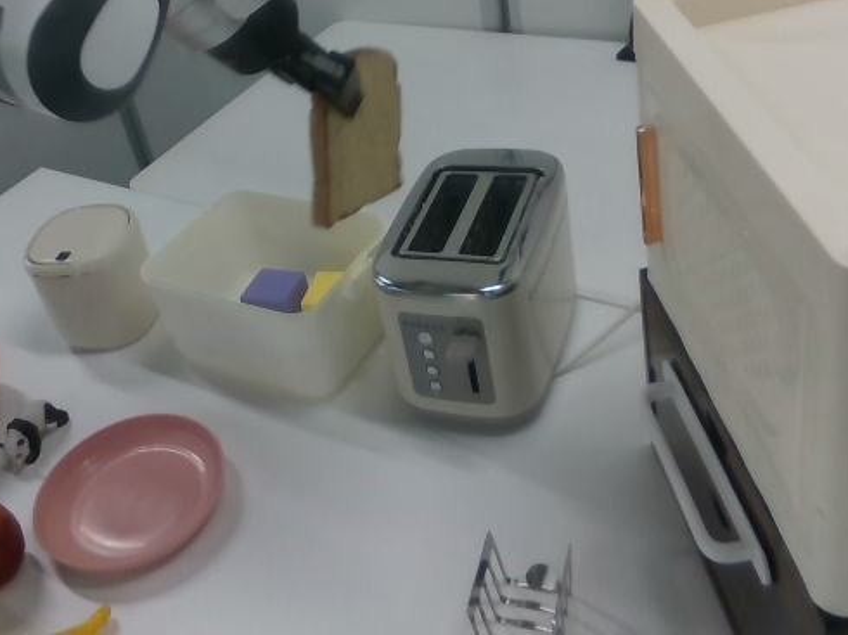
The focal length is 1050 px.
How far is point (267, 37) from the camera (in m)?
0.766
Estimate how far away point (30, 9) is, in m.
0.628
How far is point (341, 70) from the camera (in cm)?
79.5
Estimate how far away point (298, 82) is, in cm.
83.1
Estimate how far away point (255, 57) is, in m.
0.776
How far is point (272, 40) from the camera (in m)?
0.771
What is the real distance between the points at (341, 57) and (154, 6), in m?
0.183
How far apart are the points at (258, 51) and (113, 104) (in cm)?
14.4
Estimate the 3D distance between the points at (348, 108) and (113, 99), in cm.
27.8
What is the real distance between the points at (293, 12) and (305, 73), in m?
0.054
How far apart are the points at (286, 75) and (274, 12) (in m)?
0.066
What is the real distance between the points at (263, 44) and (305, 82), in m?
0.075
